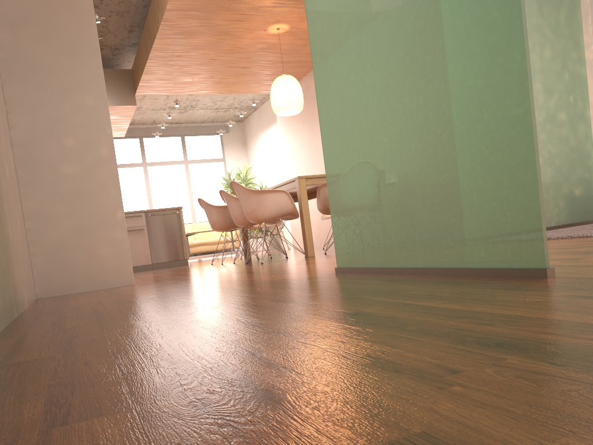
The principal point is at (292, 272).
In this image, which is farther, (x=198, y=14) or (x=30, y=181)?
(x=198, y=14)

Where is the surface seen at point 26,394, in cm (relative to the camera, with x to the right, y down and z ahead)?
(-46, 21, 89)

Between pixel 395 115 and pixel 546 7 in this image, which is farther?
pixel 546 7

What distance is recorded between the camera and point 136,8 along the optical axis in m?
6.61

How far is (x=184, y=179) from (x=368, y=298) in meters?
11.9

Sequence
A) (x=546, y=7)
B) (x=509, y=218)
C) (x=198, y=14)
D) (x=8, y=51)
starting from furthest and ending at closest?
(x=198, y=14) → (x=546, y=7) → (x=8, y=51) → (x=509, y=218)

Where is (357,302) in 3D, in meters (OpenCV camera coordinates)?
(0.19, 0.09, 1.51)

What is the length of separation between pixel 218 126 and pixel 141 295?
11020 mm

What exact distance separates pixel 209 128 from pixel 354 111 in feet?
37.3

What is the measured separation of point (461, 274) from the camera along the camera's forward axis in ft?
6.03

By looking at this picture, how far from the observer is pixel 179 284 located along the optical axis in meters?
3.45

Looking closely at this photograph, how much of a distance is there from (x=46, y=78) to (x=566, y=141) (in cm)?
433

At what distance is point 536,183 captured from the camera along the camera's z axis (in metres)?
1.50

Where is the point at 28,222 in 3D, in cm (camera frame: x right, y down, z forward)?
(-198, -37, 382)

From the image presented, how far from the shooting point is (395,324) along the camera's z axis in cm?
109

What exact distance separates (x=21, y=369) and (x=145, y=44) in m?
6.63

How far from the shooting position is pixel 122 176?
1228 cm

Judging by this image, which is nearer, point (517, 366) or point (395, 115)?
point (517, 366)

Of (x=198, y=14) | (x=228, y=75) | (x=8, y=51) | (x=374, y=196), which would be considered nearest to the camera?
(x=374, y=196)

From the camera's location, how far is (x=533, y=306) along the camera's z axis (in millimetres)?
1097

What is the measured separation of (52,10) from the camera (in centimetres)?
387

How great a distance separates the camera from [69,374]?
1014mm

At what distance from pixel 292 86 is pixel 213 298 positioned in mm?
4646
